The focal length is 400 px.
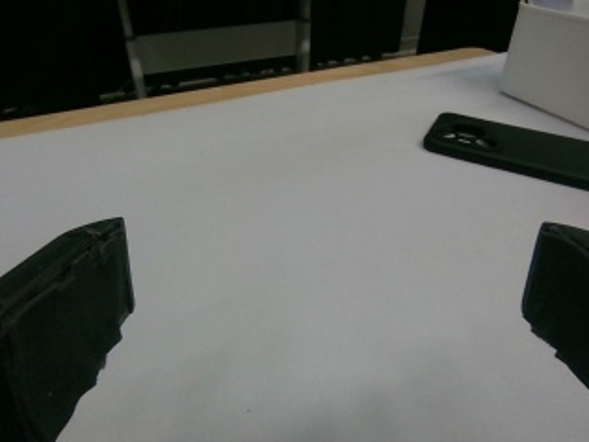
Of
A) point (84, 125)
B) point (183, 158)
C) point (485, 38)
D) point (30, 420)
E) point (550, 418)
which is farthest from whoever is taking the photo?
point (485, 38)

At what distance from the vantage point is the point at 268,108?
1.396ft

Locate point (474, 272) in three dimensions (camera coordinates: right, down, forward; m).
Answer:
(0.106, 0.030, 0.239)

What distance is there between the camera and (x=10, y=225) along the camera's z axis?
0.858 ft

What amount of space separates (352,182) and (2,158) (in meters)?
0.288

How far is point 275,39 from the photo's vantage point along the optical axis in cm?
179.8

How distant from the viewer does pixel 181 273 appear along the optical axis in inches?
9.11

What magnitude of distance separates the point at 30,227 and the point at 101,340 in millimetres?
227

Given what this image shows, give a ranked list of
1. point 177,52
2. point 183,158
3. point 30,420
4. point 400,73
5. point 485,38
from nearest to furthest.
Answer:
1. point 30,420
2. point 183,158
3. point 400,73
4. point 485,38
5. point 177,52

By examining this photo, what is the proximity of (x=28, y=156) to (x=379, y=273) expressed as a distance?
301 millimetres

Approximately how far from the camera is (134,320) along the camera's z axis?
20.4 cm

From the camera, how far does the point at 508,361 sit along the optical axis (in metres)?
0.191

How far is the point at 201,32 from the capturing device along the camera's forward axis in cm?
163.8

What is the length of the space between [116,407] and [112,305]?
114 mm

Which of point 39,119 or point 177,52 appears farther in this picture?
point 177,52

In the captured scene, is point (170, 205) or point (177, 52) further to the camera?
point (177, 52)

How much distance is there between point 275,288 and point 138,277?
0.258 ft

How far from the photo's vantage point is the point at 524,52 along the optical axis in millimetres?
429

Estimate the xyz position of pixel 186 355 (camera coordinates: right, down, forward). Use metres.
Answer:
(-0.051, 0.064, 0.189)

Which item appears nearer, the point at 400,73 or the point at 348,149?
the point at 348,149

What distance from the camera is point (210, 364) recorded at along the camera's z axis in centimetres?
18.6

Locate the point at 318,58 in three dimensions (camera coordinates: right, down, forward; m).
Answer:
(0.145, -0.978, 2.426)

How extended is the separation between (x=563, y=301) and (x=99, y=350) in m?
0.090
